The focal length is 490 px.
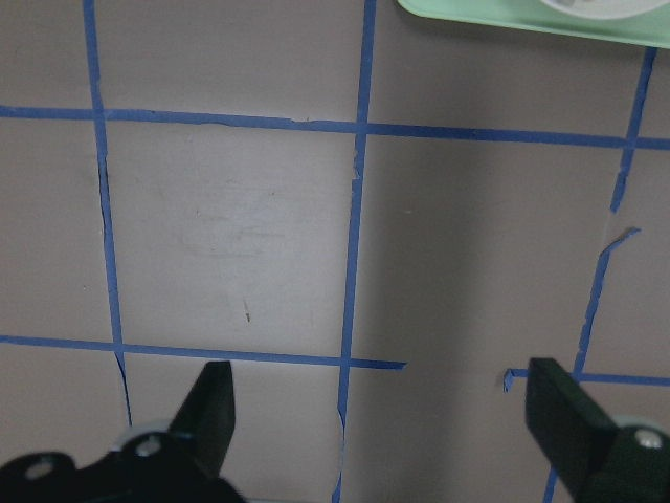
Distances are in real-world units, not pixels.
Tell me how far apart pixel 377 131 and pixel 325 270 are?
0.462 ft

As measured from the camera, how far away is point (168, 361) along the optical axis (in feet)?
1.68

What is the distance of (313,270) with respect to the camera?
1.566 feet

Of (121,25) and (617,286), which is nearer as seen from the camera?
(121,25)

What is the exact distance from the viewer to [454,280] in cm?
47.7

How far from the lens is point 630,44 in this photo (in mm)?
411

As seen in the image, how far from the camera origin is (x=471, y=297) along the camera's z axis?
48.2 cm

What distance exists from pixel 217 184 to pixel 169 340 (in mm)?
173

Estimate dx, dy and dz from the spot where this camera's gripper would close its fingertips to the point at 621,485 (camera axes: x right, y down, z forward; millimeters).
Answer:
(34, 0, -80)

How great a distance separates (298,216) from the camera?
46.1cm

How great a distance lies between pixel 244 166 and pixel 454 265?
220mm

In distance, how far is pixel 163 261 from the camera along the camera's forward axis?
0.48 metres

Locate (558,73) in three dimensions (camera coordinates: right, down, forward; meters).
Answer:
(0.184, -0.151, 0.419)

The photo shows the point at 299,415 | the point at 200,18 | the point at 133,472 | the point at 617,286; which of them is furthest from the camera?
the point at 299,415

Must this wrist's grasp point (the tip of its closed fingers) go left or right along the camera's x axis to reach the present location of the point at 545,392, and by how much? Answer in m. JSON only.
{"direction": "right", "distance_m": 0.042}

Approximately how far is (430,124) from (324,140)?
0.10 meters

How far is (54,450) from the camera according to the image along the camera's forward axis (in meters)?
0.55

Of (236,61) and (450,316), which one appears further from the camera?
(450,316)

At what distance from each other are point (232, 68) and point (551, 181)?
0.30m

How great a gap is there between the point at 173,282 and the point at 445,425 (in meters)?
0.32

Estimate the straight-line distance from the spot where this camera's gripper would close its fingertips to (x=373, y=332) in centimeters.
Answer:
34.1

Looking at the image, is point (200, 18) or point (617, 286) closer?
point (200, 18)

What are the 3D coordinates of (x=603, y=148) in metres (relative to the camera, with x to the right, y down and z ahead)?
(0.232, -0.091, 0.437)

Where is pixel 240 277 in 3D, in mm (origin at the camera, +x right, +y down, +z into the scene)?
(-101, 27, 481)

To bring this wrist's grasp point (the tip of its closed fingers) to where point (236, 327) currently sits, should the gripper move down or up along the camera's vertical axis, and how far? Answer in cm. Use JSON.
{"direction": "down", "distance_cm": 4.0}

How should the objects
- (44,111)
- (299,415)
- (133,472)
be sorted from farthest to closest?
(299,415) > (44,111) > (133,472)

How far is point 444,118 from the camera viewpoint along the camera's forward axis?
0.43 m
